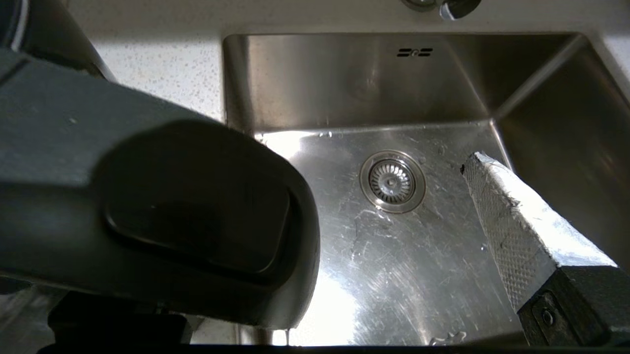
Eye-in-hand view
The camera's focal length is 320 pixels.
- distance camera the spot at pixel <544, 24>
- 40 cm
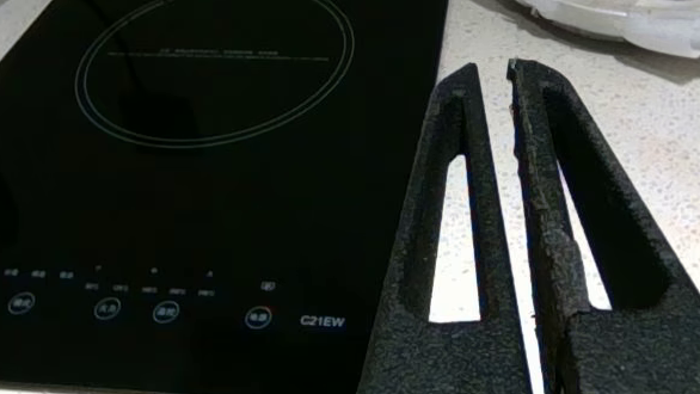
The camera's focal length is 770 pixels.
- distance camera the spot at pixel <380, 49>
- 52 cm
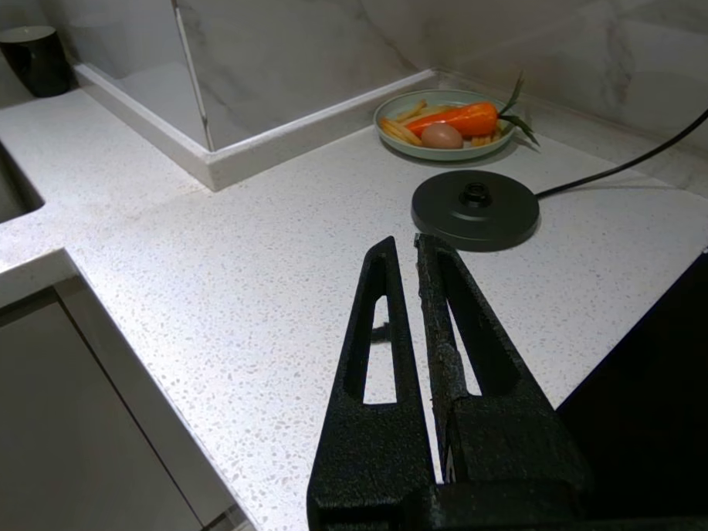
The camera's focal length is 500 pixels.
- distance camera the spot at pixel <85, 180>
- 65 cm
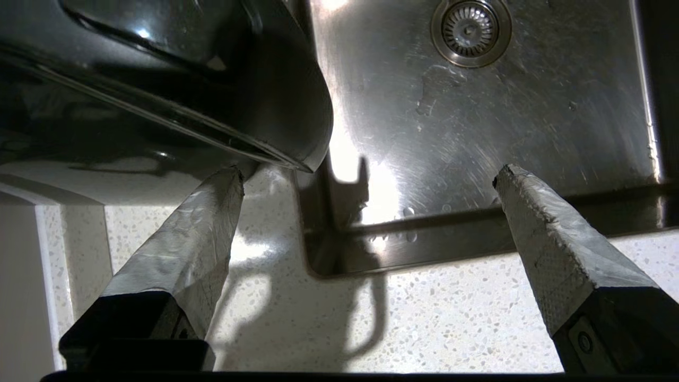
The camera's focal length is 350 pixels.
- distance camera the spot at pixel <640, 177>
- 48 cm
